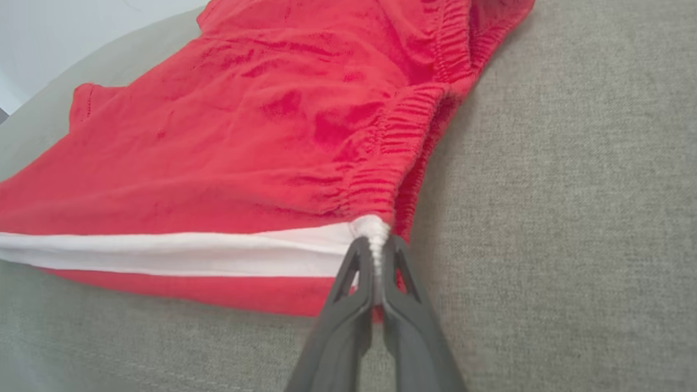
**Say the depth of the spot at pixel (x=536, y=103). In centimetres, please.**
15.9

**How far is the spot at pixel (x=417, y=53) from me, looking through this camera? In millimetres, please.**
202

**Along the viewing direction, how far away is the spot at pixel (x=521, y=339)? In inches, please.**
4.1

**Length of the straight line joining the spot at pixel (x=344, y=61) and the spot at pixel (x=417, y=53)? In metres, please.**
0.045

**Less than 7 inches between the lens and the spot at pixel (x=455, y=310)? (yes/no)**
Yes.

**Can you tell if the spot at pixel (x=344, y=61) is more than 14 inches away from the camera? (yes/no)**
No.

